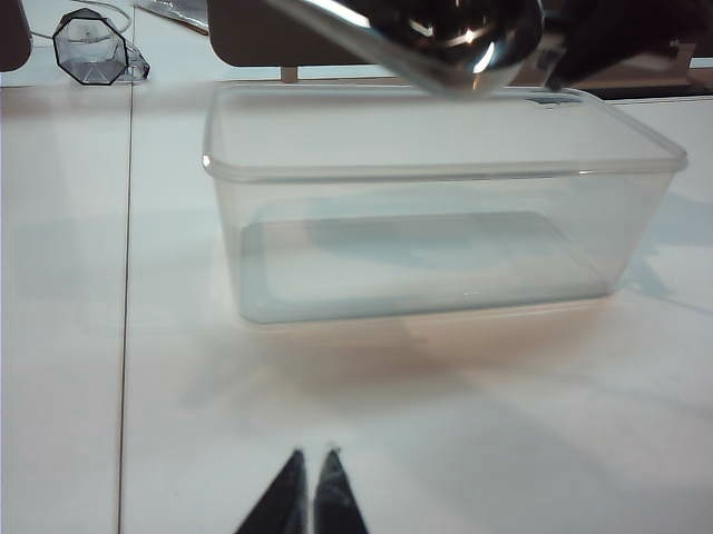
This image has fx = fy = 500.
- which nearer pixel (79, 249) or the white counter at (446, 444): the white counter at (446, 444)
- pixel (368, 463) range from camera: 0.24 m
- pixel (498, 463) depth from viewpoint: 0.24 m
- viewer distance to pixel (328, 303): 0.32 m
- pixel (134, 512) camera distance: 0.21 m
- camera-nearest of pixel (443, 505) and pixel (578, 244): pixel (443, 505)
